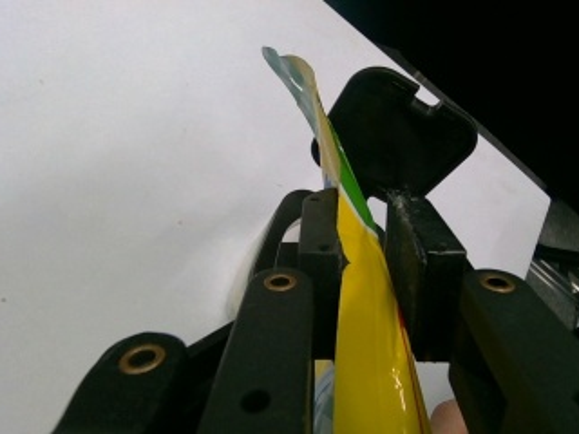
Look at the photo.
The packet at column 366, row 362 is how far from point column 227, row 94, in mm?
308 mm
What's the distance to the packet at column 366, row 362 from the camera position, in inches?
3.1 in
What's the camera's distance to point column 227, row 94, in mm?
346 mm
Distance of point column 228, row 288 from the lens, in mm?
277 mm
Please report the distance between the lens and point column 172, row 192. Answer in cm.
29.4 cm
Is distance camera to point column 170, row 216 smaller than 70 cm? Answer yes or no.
yes
